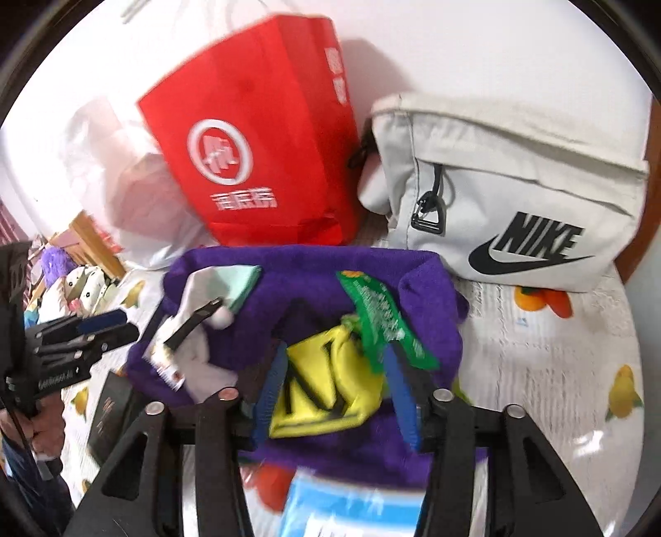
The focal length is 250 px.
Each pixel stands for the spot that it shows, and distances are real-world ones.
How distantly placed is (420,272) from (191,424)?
0.214 meters

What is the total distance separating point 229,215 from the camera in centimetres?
30.8

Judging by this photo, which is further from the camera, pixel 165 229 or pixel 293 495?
pixel 165 229

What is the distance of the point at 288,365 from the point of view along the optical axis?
7.98 inches

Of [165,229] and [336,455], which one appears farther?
[165,229]

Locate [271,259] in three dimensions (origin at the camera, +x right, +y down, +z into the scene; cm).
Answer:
(-7.6, -2.6, 29.4)

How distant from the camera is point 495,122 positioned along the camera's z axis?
145 millimetres

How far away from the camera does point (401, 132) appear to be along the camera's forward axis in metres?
0.189

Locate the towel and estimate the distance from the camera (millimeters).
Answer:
[288, 269], 293 millimeters

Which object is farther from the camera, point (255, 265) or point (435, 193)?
point (255, 265)

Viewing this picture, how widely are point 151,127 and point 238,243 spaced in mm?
214

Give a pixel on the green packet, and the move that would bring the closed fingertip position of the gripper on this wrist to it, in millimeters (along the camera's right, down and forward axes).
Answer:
[383, 322], offset (36, -4, 64)

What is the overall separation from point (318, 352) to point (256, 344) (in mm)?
91

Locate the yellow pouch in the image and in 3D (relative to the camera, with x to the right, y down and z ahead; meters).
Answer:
(326, 392), at (-0.007, 0.083, 0.178)

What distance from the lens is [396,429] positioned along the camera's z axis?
0.175m

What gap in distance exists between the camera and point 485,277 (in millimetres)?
228

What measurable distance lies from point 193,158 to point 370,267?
243 mm

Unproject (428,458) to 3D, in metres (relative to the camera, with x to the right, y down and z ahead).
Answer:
(0.062, 0.118, 0.131)

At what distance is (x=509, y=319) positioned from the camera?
21.4 cm

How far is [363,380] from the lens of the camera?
16.1 centimetres
